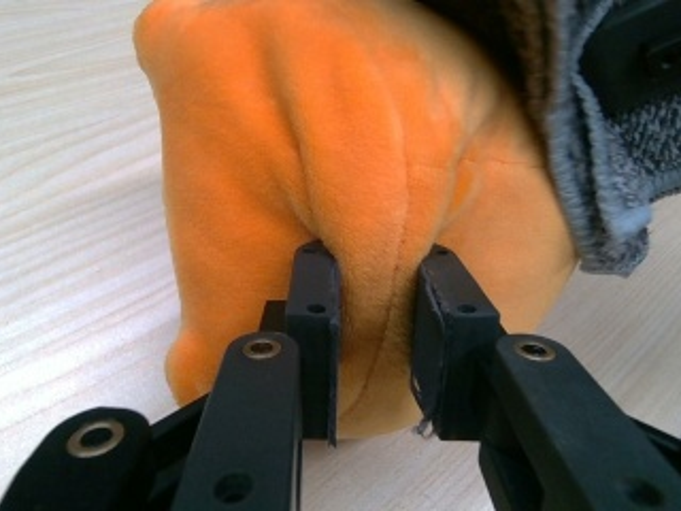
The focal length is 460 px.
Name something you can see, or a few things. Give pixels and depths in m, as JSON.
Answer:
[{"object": "orange cloth", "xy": [350, 160], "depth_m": 0.104}]

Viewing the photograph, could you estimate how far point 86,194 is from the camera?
0.20m

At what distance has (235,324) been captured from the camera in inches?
4.23

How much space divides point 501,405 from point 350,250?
39 mm

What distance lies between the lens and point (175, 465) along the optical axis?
0.06 metres

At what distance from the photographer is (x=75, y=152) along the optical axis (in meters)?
0.22

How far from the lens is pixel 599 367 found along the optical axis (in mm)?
194

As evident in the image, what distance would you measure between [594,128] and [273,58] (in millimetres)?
82

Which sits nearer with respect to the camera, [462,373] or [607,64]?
[462,373]

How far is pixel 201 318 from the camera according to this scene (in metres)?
0.11

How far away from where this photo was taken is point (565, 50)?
0.11m

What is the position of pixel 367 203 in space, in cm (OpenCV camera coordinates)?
(0.5, -1.0, 9.2)

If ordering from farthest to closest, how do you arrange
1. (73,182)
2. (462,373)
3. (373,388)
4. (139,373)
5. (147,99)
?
(147,99)
(73,182)
(139,373)
(373,388)
(462,373)

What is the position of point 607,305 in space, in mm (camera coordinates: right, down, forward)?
(124, 23, 215)

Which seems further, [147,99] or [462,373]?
[147,99]

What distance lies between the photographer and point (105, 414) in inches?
2.39

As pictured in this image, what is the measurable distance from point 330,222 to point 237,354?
33 mm

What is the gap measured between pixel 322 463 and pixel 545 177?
11.2 centimetres
